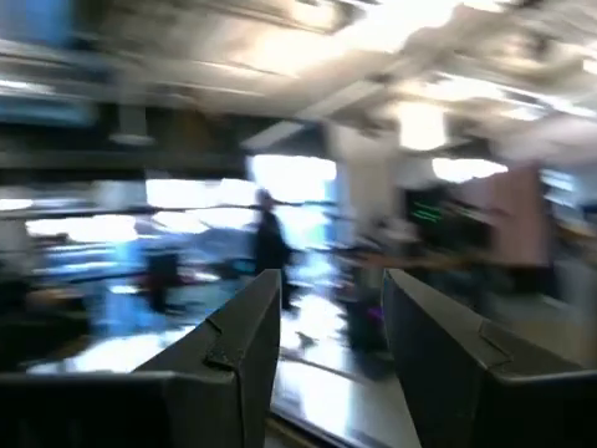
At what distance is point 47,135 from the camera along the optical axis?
3.976m

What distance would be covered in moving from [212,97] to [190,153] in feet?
2.102

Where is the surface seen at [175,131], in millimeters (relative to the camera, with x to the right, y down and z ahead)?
(-1325, -1003, 4400)

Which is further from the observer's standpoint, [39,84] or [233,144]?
[233,144]

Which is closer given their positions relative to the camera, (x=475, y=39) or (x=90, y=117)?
(x=475, y=39)

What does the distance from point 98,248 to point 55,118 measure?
53.33 inches

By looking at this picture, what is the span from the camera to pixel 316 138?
181.60 inches

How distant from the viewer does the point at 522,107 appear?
381.4cm

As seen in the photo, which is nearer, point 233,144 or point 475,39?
point 475,39

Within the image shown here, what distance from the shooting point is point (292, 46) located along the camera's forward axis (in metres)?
3.550

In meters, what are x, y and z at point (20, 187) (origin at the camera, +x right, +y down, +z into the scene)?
(-2.621, -0.346, 3.825)

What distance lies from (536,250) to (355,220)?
5.666ft

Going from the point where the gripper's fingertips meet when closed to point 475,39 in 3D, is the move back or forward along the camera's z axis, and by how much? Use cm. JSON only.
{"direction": "forward", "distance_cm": 328.0}

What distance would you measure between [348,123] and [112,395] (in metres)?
4.713

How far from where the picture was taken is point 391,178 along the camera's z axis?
4282 mm

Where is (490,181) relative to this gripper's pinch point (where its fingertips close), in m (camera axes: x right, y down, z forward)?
(1.707, -0.402, 3.478)

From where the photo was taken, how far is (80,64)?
11.838 ft

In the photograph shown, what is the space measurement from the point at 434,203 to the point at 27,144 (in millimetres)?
3941

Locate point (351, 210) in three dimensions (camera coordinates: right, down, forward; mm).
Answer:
(565, -140, 4331)

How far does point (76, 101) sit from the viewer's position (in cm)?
410.0

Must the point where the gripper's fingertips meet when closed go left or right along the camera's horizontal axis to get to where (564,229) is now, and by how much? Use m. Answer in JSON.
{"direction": "right", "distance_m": 2.085}

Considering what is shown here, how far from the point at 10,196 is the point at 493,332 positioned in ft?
15.152

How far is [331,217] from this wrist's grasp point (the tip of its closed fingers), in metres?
4.286

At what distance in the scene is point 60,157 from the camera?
3.985 m

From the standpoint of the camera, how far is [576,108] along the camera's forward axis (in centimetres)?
359.5
